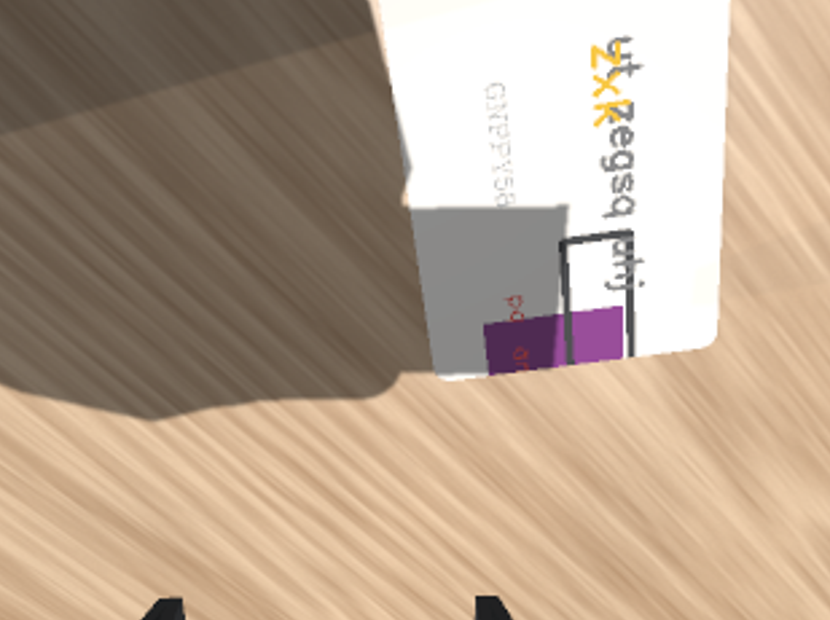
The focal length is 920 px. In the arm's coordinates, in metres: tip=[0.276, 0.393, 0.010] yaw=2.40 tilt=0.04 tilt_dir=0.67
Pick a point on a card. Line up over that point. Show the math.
Card: pixel (560, 132)
Spot straight below the gripper: (352, 380)
Offset right in the picture ≈ 0.037 m
Offset up in the picture ≈ 0.047 m
Picture right, in the arm's axes = (cos(yaw), sin(yaw)) = (cos(2.40), sin(2.40)) = (-0.737, 0.675)
Picture up, in the arm's axes = (-sin(yaw), cos(yaw)) = (-0.675, -0.737)
Move = offset right × picture right + offset up × picture up = 0.037 × (-0.737, 0.675) + 0.047 × (-0.675, -0.737) = (-0.059, -0.010) m
New position = tip + move = (0.276, 0.393) + (-0.059, -0.010) = (0.217, 0.383) m
Length of the move = √((-0.059)² + (-0.010)²) = 0.060 m
Lined up already (within 0.02 m)? 0.060 ≥ 0.02, so no
